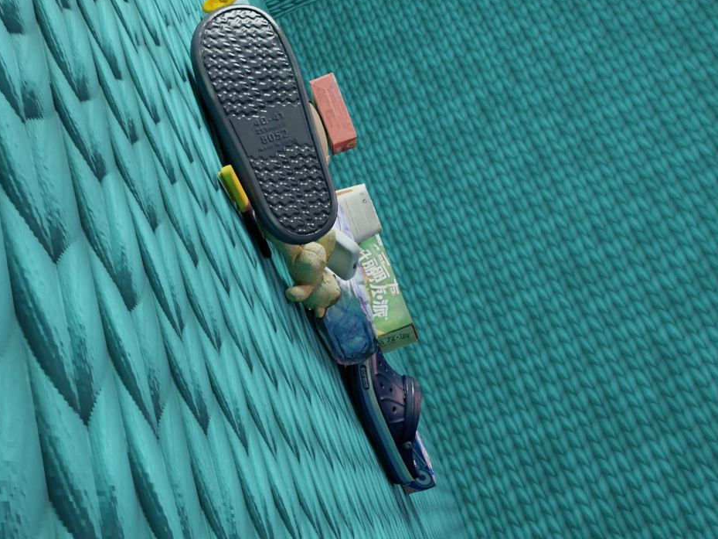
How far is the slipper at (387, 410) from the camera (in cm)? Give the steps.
Edge pixels: (364, 361), (417, 477)
True size across the line of sight: about 18.2 cm
Size in the image = sqrt((417 - 364)^2 + (477 - 361)^2) = 128 px
Focal length: about 710 px
Depth = focal length * true size / size in the image = 710 * 18.2 / 128 = 101.0 cm
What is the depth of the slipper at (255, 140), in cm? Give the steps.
Edge pixels: (222, 7), (307, 243)
True size across the line of sight: about 26.5 cm
Size in the image = sqrt((307 - 222)^2 + (243 - 7)^2) = 251 px
Depth = focal length * true size / size in the image = 710 * 26.5 / 251 = 75.0 cm
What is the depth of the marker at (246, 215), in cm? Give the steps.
Edge pixels: (223, 166), (268, 258)
True size across the line of sight: about 10.0 cm
Size in the image = sqrt((268 - 223)^2 + (258 - 166)^2) = 102 px
Depth = focal length * true size / size in the image = 710 * 10.0 / 102 = 69.6 cm
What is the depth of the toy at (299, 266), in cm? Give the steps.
Edge pixels: (321, 237), (321, 318)
True size across the line of sight: about 9.1 cm
Size in the image = 318 - 237 = 81 px
Depth = focal length * true size / size in the image = 710 * 9.1 / 81 = 79.8 cm
